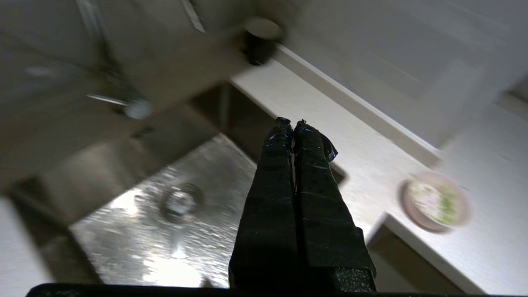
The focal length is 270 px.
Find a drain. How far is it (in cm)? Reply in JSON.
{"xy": [182, 199], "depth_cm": 71.1}
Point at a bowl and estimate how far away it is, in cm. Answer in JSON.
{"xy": [435, 199], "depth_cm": 54.9}
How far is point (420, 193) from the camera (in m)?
0.55
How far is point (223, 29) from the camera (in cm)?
72.9
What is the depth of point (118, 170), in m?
0.61
